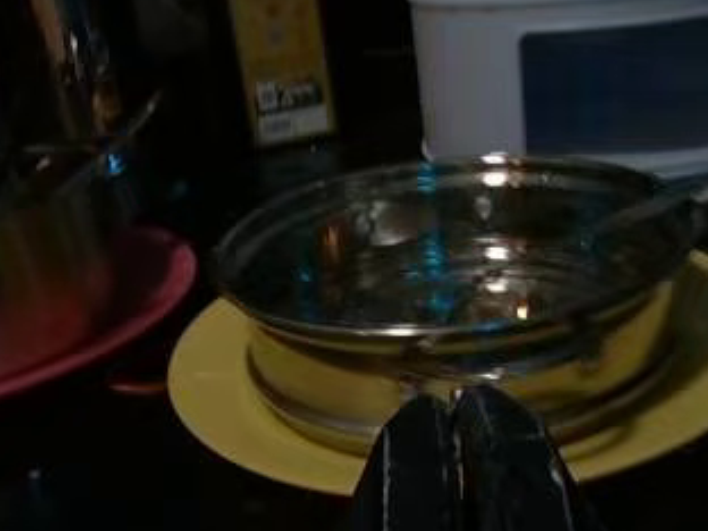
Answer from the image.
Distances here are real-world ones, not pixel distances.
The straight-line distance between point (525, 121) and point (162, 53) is 10.5 inches.
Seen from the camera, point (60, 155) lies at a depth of 18.7 inches.
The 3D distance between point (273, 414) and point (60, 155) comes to 8.7 inches.
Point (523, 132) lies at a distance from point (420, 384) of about 10.6 inches.
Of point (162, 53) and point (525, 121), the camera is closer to point (525, 121).
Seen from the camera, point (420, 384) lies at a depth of 10.6 inches.
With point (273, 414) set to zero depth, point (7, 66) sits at 12.2 inches.
